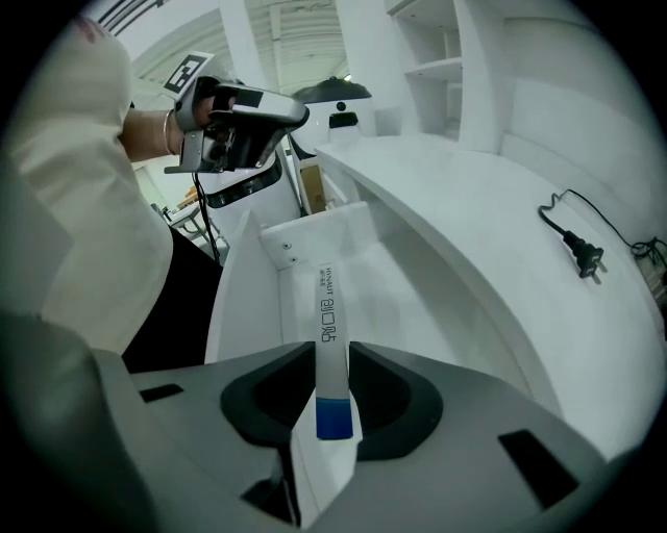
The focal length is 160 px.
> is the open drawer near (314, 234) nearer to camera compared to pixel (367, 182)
No
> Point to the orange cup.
No orange cup in view
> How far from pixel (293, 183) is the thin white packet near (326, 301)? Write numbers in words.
One hundred thirteen centimetres
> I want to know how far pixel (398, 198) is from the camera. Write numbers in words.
Fifteen centimetres
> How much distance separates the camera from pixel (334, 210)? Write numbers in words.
Twenty-three centimetres
